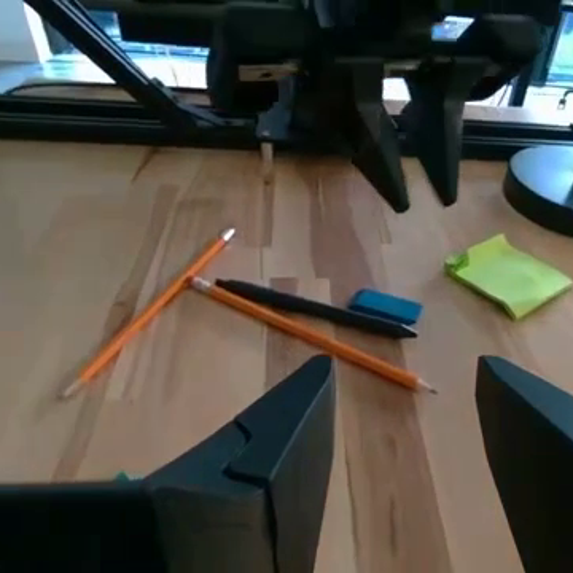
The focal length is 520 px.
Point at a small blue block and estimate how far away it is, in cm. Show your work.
Location: (395, 309)
Endpoints: (354, 297), (420, 315)
Apparent size = √((420 − 354)² + (315 − 297)²) = 68 px
Physical size ≈ 4.8 cm
Distance = focal length × physical size ÷ apparent size = 520 × 4.8 ÷ 68 = 36.7 cm
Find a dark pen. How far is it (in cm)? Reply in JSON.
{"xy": [282, 301], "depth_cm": 35.8}
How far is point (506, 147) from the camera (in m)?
0.591
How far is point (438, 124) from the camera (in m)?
0.282
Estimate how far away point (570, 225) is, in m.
0.473
